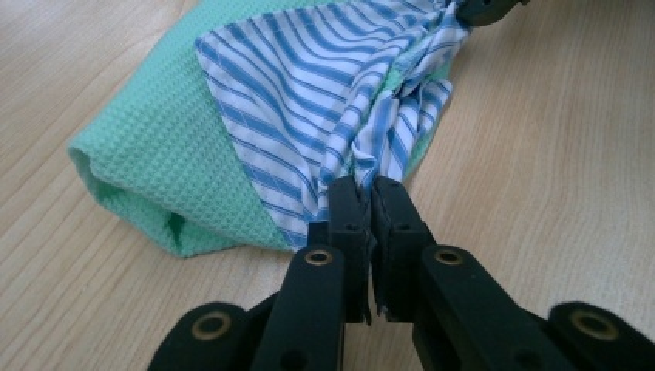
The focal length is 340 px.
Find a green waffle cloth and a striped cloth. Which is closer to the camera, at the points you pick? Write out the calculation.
Green waffle cloth: pixel (153, 156), depth ≈ 10.7 cm
Striped cloth: pixel (328, 96), depth ≈ 12.7 cm
Depths: 10.7 < 12.7
Closer: green waffle cloth
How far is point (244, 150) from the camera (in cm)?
11.9
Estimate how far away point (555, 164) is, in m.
0.133
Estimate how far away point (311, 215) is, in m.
0.103
